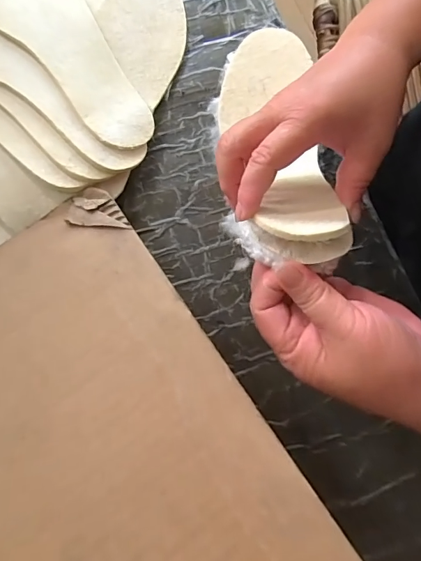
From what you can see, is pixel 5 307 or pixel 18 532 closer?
pixel 18 532

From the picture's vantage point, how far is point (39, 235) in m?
0.332

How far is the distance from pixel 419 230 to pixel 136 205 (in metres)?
0.315

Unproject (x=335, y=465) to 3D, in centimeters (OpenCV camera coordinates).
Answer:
(9.2, 13.2, 38.0)

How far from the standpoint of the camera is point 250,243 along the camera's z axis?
287 millimetres

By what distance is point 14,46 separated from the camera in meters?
0.335

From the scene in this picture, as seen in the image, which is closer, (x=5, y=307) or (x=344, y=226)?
(x=344, y=226)

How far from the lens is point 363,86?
0.244m

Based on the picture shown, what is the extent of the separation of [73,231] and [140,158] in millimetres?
88

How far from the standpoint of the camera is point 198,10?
0.400 metres

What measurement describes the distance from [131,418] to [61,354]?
2.55 inches

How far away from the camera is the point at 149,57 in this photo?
381 millimetres

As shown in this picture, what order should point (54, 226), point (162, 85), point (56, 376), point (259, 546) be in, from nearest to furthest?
point (259, 546)
point (56, 376)
point (54, 226)
point (162, 85)

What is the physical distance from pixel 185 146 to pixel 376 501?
1.061ft

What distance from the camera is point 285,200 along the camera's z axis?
0.289 metres

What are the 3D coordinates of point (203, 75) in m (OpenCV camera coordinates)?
(-0.008, -0.212, 0.394)

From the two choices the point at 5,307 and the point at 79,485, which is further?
the point at 5,307

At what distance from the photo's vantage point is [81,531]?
0.867ft

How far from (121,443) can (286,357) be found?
0.112m

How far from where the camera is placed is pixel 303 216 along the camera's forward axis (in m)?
0.270

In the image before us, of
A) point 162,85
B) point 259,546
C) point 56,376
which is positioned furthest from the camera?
point 162,85

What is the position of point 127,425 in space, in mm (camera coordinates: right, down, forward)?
(-53, 81, 278)

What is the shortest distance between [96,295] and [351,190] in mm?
191
